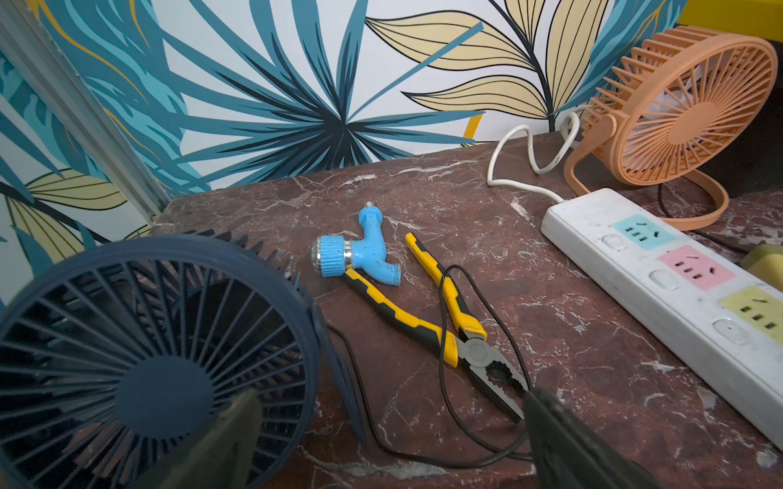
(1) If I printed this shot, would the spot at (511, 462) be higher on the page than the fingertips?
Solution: No.
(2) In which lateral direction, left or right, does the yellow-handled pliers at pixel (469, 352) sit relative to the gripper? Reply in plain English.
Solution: In this image, the yellow-handled pliers at pixel (469, 352) sits on the gripper's right.
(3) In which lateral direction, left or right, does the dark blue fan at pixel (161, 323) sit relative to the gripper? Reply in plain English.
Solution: In this image, the dark blue fan at pixel (161, 323) sits on the gripper's left.
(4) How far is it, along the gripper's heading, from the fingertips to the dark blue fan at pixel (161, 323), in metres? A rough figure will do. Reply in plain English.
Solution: To be level with the dark blue fan at pixel (161, 323), the gripper must still advance 0.03 metres.
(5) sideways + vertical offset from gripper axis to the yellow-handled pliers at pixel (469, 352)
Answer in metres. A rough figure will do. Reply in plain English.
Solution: The in-plane displacement from the gripper axis to the yellow-handled pliers at pixel (469, 352) amounts to 0.06 metres right and 0.07 metres down.
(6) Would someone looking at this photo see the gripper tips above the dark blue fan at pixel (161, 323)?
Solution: No.
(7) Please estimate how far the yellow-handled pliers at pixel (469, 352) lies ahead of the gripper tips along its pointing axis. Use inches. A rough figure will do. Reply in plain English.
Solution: The forward offset of the yellow-handled pliers at pixel (469, 352) from the gripper's fingertips along the gripper's axis is 3 inches.
